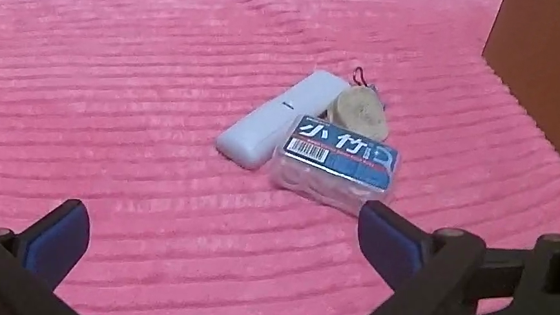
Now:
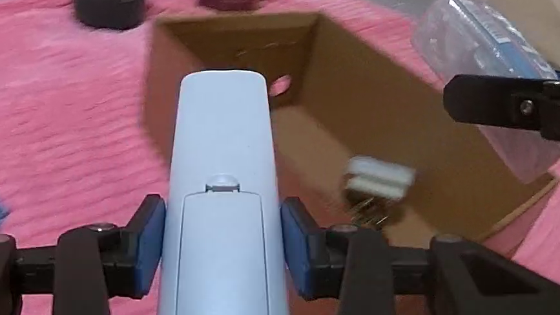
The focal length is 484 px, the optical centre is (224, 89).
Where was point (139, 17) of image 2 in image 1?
out of view
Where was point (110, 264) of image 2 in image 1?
on the gripper
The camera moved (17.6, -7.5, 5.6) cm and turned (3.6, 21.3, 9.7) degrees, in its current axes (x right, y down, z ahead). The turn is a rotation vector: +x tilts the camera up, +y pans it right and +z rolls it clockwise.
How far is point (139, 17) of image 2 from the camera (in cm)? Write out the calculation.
In image 1: out of view, so can't triangulate
Estimated depth ≈ 77.3 cm
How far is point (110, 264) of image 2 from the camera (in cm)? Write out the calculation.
In image 1: it moves with the camera, so can't triangulate
Estimated depth ≈ 10.0 cm
